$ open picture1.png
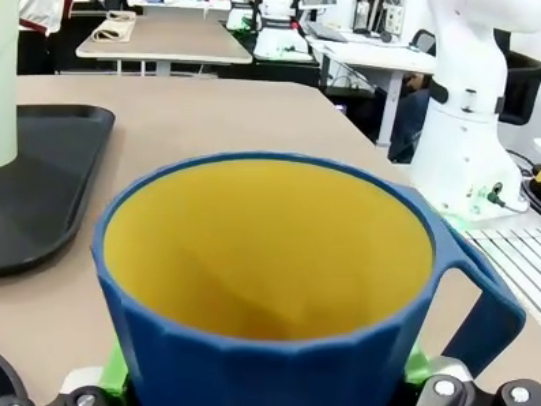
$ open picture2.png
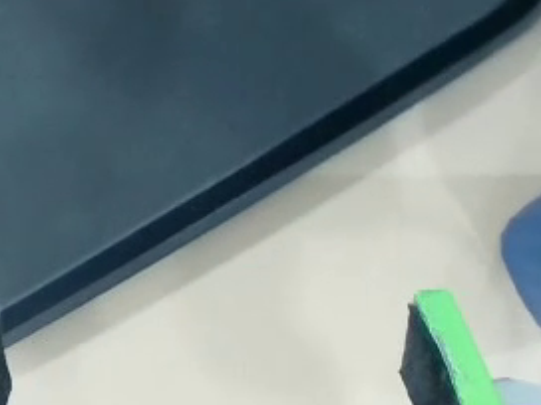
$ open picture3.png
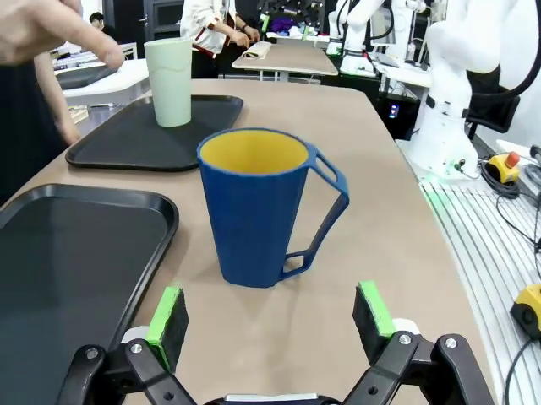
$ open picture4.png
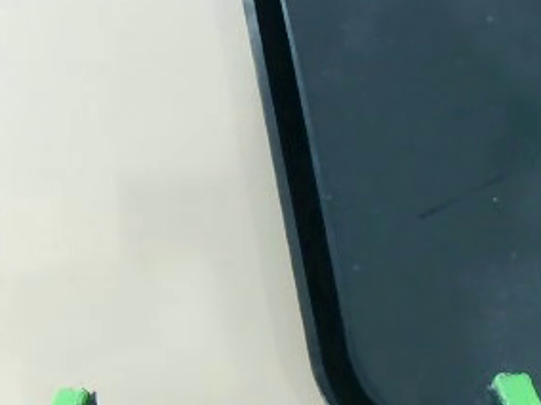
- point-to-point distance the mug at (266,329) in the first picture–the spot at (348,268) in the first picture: 34 mm.
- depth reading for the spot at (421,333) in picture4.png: 258 mm.
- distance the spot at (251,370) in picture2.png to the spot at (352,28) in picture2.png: 129 mm.
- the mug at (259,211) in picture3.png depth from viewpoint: 194 mm.
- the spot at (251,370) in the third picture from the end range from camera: 258 mm.
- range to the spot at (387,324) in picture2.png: 258 mm.
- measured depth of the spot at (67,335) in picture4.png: 284 mm.
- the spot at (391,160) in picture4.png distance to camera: 269 mm.
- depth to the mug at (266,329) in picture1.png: 145 mm.
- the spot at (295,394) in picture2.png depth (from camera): 258 mm.
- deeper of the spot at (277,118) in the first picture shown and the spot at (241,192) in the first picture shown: The spot at (277,118) in the first picture shown.
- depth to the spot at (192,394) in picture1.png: 78 mm.
